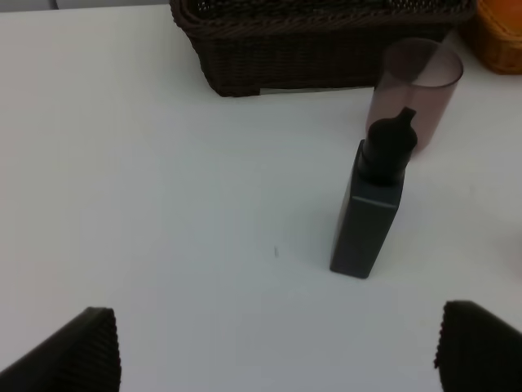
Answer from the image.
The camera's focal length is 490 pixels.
**Question:** how far left or right do the fingers have to go to be in line with the cup
In mm, please.
**Answer:** 123mm to the right

**Question:** What's the horizontal offset of the pump bottle from the tool tip in this view in mm?
**Answer:** 69mm to the right

**Question:** I need the approach-axis distance from the fingertips to the pump bottle. In mm, please.
**Answer:** Approx. 201mm

**Question:** Quick check: fingertips to the cup, along the approach axis, how far in mm?
**Answer:** Approx. 323mm

